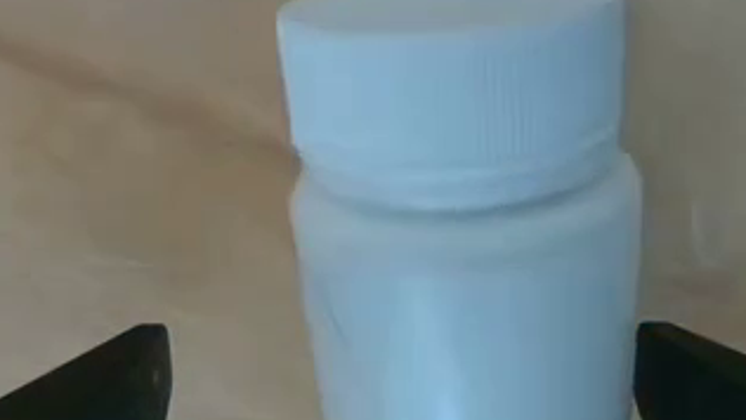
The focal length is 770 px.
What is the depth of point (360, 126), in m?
0.075
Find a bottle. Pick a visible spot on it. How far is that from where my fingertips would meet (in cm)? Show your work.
Where the fingertips would meet: at (420, 363), depth ~ 10.9 cm
Bottle: at (463, 206), depth ~ 7.6 cm
Forward = object depth - fingertip depth = 7.6 - 10.9 = -3.3 cm
Right of the fingertips ~ 0.1 cm
Down from the fingertips ~ -2.1 cm
Distance = sqrt(forward**2 + right**2 + down**2) = sqrt((-3.3)**2 + 0.1**2 + (-2.1)**2) = 3.9 cm
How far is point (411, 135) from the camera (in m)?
0.074
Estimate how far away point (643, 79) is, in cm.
11.2
